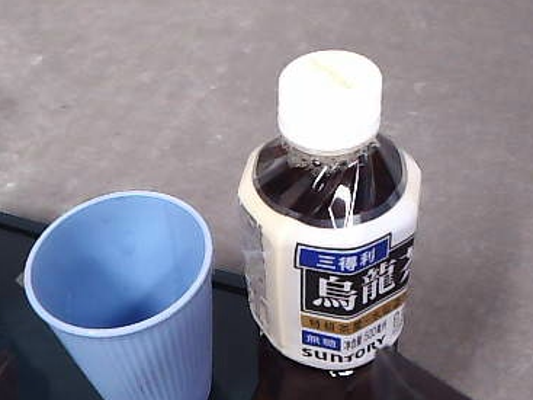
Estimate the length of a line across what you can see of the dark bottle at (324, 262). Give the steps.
Physical size ~ 5.6 cm
Edges: (245, 253), (409, 272)
Size in pixels = sqrt((409 - 245)**2 + (272 - 253)**2) = 165 px
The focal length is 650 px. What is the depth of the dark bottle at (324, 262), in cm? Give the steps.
Depth = focal length * physical size / size in pixels = 650 * 5.6 / 165 = 22.1 cm
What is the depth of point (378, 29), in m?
0.581
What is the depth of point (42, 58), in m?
0.614
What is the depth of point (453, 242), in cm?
40.7
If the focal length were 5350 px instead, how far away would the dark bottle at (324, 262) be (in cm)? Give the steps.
Depth = focal length * physical size / size in pixels = 5350 * 5.6 / 165 = 181.6 cm
